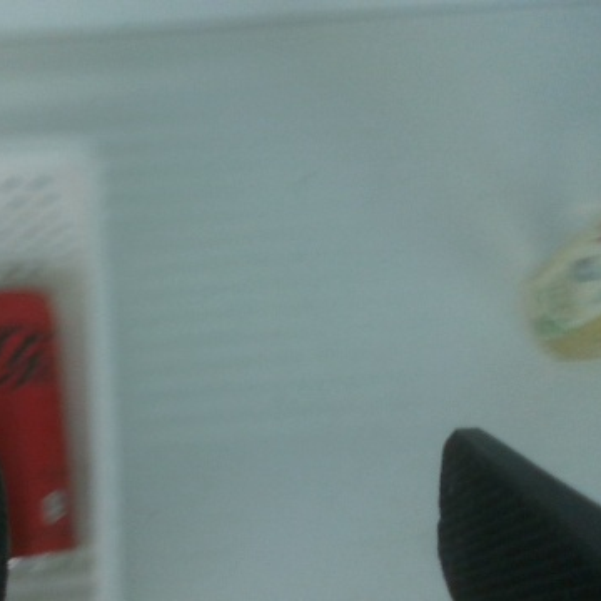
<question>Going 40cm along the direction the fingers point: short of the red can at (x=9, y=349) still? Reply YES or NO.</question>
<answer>NO</answer>
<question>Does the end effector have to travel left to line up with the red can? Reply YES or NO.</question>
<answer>YES</answer>
